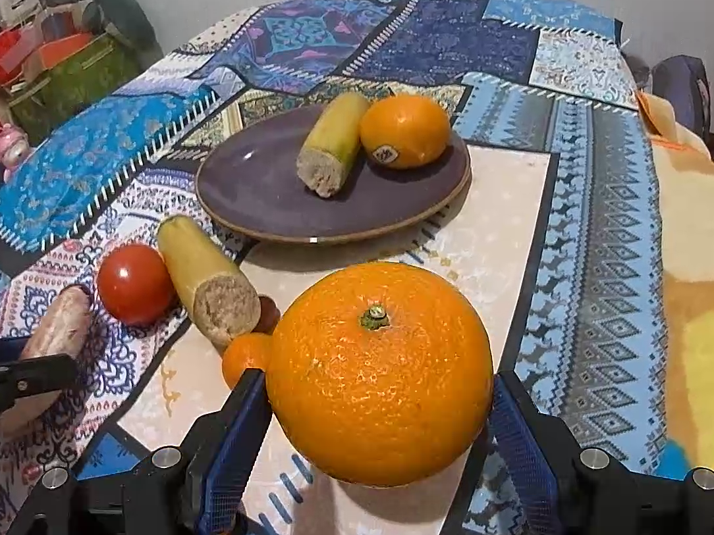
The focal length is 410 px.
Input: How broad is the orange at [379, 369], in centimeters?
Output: 6.0
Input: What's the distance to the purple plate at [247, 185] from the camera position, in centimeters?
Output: 27.6
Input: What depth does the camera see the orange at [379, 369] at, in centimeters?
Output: 9.4
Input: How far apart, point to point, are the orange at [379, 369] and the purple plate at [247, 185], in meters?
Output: 0.223
